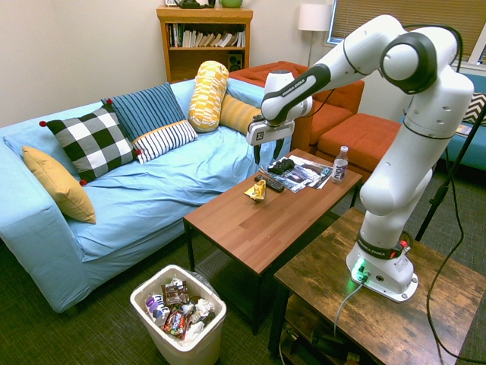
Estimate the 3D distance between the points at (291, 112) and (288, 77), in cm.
13.2
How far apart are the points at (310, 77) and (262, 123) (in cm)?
30.0
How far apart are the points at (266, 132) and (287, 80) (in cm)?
20.0
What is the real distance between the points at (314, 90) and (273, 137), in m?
0.334
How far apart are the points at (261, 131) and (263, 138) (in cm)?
2.8
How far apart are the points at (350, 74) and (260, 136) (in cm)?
39.3
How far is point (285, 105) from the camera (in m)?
0.859
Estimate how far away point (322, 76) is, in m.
0.762
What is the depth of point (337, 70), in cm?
75.2
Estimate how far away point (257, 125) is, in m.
1.039
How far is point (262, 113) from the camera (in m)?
0.921
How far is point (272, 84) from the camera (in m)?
0.967
